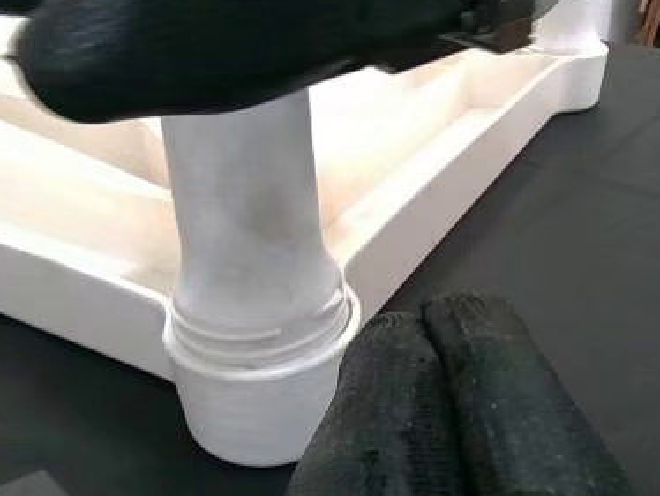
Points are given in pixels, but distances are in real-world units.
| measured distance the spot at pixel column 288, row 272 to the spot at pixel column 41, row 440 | 100 mm |
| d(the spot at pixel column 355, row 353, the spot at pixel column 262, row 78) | 40 mm |
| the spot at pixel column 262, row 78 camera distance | 98 mm |
